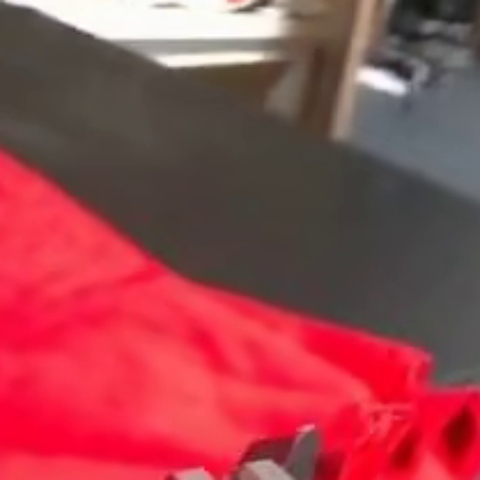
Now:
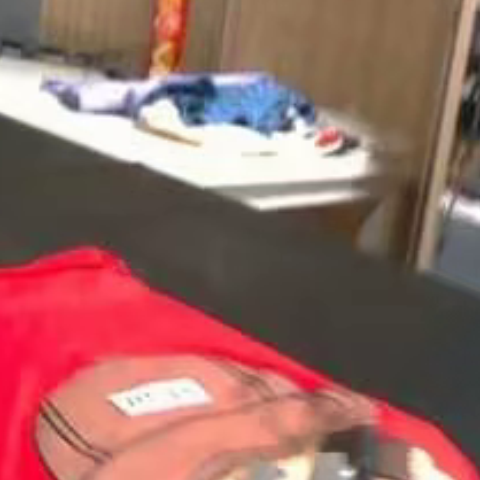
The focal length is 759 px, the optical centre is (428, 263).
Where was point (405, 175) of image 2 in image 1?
[318, 38]
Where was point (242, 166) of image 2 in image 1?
[146, 18]
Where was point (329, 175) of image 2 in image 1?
[242, 34]
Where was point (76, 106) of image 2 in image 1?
out of view
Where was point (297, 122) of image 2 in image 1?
out of view
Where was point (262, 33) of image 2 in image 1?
out of view
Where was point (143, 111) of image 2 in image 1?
out of view
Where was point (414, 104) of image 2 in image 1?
out of view
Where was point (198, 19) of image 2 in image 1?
out of view
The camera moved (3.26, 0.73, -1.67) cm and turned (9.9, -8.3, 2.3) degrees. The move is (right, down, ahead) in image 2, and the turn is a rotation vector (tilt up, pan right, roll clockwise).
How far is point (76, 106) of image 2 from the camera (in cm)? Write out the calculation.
Same point in image 1: out of view, so can't triangulate
Estimated depth ≈ 100.6 cm
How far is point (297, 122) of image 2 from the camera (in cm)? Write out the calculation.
Same point in image 1: out of view, so can't triangulate
Estimated depth ≈ 109.0 cm
